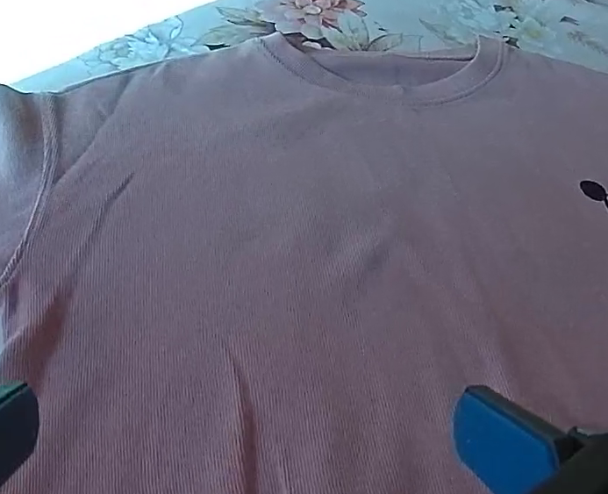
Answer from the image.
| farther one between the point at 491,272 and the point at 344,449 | the point at 491,272 |
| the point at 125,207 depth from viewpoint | 15 in |
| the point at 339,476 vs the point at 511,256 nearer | the point at 339,476 |
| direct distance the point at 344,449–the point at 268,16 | 15 in |
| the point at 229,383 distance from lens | 12 in |
